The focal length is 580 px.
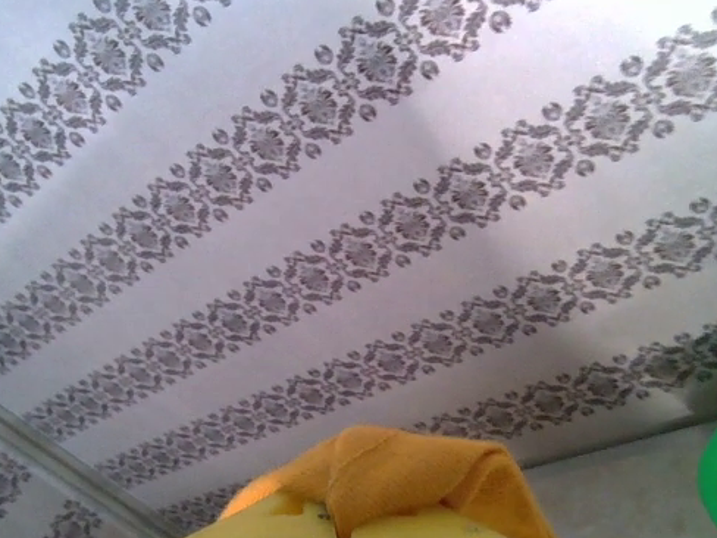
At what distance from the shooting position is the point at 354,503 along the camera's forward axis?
78mm

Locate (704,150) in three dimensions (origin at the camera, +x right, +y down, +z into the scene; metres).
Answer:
(0.261, -0.089, 0.443)

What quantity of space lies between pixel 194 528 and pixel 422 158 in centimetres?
76.5

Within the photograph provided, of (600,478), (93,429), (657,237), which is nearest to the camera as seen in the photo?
(657,237)

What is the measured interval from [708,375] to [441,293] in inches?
10.85

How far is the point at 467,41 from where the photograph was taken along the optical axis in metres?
0.426

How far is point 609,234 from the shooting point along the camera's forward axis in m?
0.498

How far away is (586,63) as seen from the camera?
42.1 cm

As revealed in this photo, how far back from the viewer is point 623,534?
0.546m

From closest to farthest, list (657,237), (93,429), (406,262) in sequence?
1. (657,237)
2. (406,262)
3. (93,429)

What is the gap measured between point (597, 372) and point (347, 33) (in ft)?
1.342

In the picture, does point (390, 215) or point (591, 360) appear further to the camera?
point (591, 360)

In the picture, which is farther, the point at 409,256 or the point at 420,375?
the point at 420,375

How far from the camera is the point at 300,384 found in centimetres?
68.0

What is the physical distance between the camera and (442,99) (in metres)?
0.454

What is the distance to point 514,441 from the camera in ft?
2.209

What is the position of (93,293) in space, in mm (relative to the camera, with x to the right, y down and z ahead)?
(-302, 28, 647)

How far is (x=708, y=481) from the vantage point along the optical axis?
0.441 metres

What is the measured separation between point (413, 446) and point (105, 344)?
2.276 ft

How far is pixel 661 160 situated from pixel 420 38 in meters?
0.208

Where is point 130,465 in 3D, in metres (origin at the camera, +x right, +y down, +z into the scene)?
(-0.346, 0.297, 0.852)

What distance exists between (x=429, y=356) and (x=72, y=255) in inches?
15.77

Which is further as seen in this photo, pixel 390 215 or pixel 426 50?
pixel 390 215
